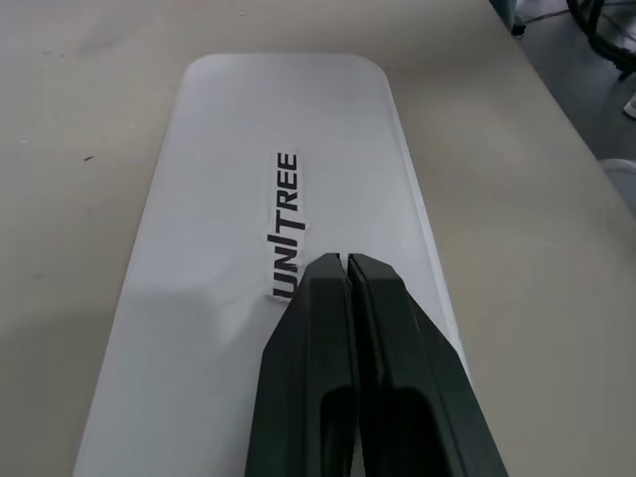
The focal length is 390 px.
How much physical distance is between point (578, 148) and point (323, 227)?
139 millimetres

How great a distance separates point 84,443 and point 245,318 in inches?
1.63

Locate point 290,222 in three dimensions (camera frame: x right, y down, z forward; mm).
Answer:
(-7, -5, 111)

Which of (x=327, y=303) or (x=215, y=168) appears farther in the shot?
(x=215, y=168)

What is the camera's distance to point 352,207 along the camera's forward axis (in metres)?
0.115

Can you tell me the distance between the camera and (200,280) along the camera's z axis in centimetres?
9.9

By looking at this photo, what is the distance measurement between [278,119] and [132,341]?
85 mm

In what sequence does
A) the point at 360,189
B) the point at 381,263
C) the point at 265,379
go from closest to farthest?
1. the point at 265,379
2. the point at 381,263
3. the point at 360,189

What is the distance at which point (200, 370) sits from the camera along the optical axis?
8.7 cm

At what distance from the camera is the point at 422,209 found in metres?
0.119

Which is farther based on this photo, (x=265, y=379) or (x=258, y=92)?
(x=258, y=92)

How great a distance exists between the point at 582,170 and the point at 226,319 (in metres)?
0.163

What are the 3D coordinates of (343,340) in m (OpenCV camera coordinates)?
(0.004, 0.016, 0.064)

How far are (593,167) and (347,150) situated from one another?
11.8 cm

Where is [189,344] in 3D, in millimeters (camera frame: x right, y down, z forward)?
(-29, 24, 90)

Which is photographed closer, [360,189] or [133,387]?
[133,387]

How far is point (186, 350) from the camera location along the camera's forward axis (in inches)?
3.52

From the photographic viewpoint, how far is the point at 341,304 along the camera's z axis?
0.071 m

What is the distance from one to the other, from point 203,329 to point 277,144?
0.217 feet

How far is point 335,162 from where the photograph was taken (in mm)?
126

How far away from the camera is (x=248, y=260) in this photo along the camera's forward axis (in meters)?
0.103

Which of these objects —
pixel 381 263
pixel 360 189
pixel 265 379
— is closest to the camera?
pixel 265 379

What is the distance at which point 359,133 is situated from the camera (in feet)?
0.445
